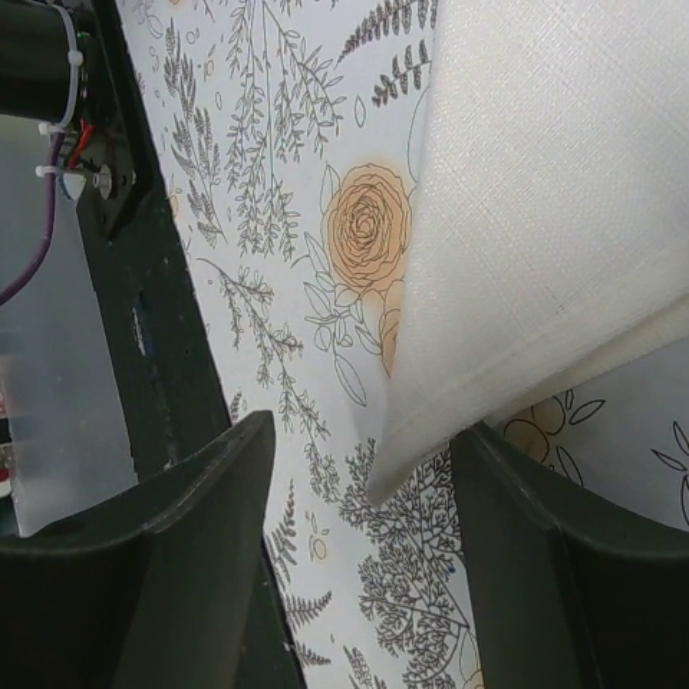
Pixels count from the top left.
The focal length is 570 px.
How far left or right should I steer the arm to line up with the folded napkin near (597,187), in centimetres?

4.9 centimetres right

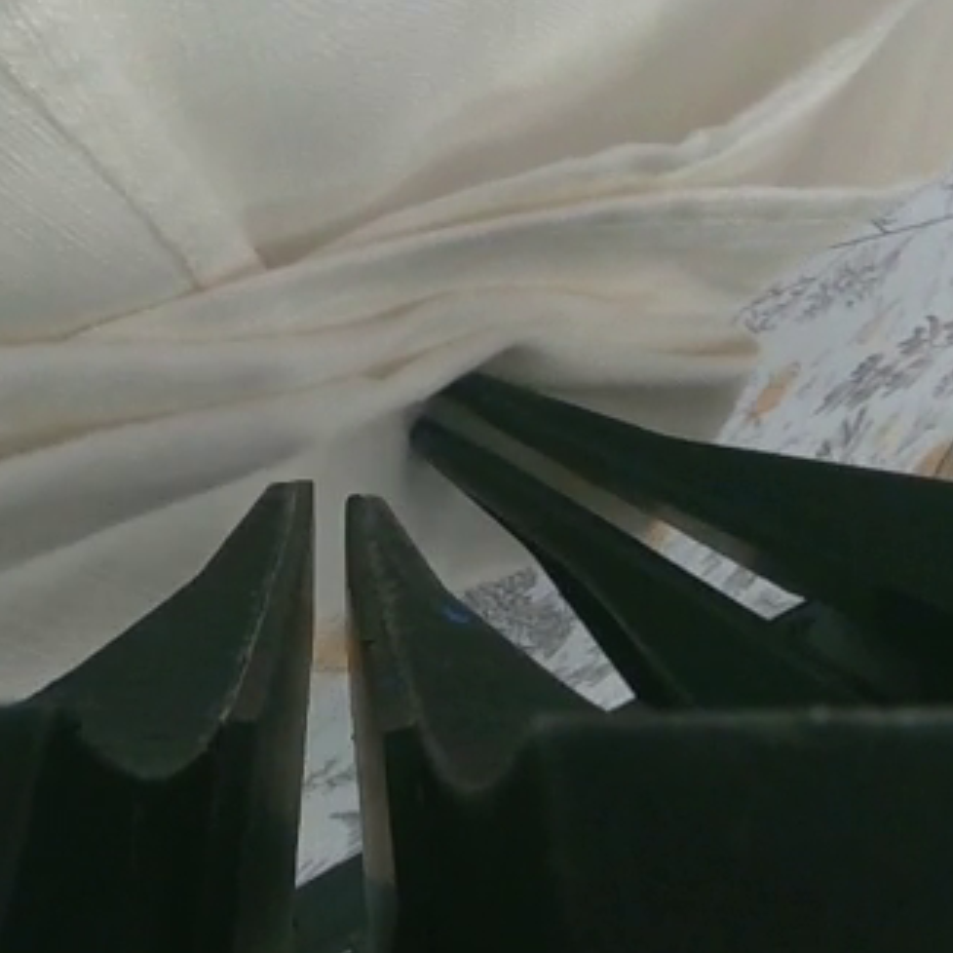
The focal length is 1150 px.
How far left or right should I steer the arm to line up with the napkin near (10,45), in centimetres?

3.1 centimetres left

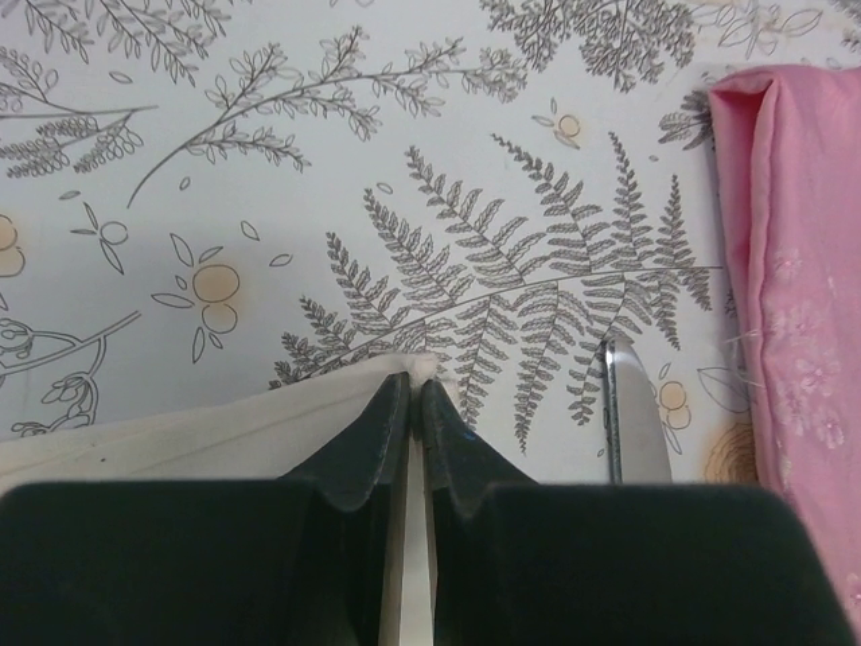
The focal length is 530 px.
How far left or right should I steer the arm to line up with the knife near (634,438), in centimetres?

7.4 centimetres right

